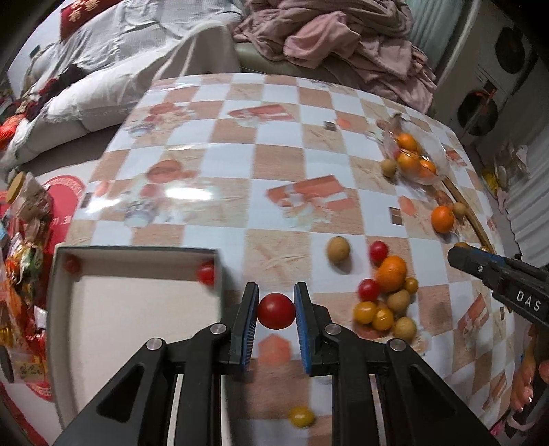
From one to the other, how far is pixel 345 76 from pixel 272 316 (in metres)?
0.885

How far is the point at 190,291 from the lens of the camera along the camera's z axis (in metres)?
0.181

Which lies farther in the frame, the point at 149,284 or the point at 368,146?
the point at 368,146

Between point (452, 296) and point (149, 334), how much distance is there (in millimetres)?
358

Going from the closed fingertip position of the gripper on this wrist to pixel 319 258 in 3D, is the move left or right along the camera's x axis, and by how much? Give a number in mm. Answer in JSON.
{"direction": "right", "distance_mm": 44}

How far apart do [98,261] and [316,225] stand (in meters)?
0.254

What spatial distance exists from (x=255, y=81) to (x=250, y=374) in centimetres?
47.0

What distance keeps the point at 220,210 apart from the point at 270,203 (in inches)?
2.18

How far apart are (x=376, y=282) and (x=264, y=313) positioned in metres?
0.135

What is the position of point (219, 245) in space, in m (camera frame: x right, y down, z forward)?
(-0.057, 0.011, 0.206)

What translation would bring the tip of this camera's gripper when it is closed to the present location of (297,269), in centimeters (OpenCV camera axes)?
(2.0, -0.1, 7.3)

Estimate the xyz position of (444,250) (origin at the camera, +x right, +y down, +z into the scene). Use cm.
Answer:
(23.9, 2.3, 23.1)

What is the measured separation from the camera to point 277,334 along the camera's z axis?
0.176 meters

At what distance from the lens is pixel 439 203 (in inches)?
10.45

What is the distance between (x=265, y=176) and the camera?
0.246 metres

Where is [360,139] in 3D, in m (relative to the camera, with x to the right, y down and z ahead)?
(0.137, -0.156, 0.302)

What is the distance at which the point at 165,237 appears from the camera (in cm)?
20.3

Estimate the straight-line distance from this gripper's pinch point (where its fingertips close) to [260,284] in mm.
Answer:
66

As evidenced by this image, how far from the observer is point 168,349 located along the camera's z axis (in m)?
0.068

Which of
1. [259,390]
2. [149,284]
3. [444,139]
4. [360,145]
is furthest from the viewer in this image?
[444,139]

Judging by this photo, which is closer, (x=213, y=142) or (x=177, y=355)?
(x=177, y=355)

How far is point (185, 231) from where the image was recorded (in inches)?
8.21

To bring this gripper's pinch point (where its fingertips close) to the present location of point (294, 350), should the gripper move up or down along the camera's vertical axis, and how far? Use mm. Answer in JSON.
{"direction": "down", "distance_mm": 70}

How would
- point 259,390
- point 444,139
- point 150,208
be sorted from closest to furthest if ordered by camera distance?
point 259,390
point 150,208
point 444,139

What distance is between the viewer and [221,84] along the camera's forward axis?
1.103 feet

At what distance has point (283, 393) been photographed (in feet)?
0.499

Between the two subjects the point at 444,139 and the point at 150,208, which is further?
the point at 444,139
